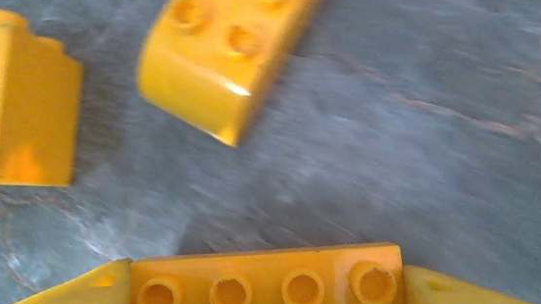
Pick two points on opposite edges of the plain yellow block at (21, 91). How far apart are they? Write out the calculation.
Physical span ≈ 4.3 cm
Opposite edges: (21, 17), (21, 184)
Apparent span = 184 - 17 = 167 px
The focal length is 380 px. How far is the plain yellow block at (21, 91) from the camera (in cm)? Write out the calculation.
Distance from the camera = focal length * physical span / apparent span = 380 * 4.3 / 167 = 9.8 cm
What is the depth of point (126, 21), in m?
0.124
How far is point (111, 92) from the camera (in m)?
0.120
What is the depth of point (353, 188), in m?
0.112
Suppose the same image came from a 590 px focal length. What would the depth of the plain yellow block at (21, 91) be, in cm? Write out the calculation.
Distance from the camera = focal length * physical span / apparent span = 590 * 4.3 / 167 = 15.2 cm
